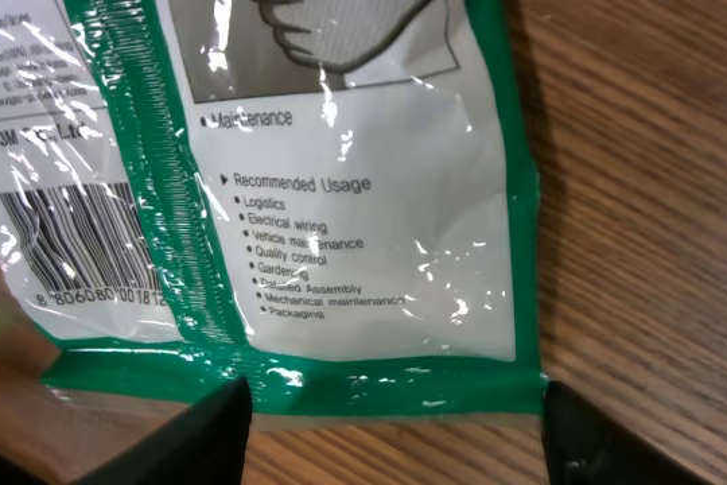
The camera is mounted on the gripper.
How far must the end effector travel sideways and vertically to aim directly at the barcode (centimetres)?
Answer:
Left by 7.8 centimeters, then up by 2.4 centimeters.
What distance is the barcode from the camera at (centimetres)?
Answer:
10.9 centimeters.
How far should the end effector advance along its axis to be level with the packet (centimetres)?
Answer:
1.0 centimeters.
In image terms, is the packet left of the end effector? (yes/no)
Answer:
Yes.
Would the jaws have to travel up or down in the wrist-cam image to be aimed directly at the packet?
Answer:
Up.
